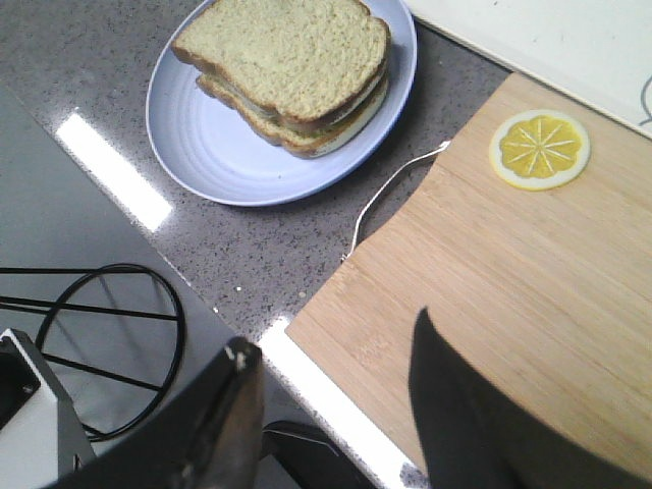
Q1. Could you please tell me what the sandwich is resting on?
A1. The sandwich is on a plate.

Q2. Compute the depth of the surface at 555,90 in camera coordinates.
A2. 0.34 metres

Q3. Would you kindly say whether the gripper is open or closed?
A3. It is open.

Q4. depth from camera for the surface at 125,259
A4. 1.52 metres

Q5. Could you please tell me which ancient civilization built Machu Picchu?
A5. Machu Picchu was built by the Inca civilization.

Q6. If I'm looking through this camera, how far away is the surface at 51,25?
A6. 0.55 metres

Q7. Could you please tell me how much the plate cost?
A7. I can't tell its price from a photo.

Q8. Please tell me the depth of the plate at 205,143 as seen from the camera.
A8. 0.42 metres

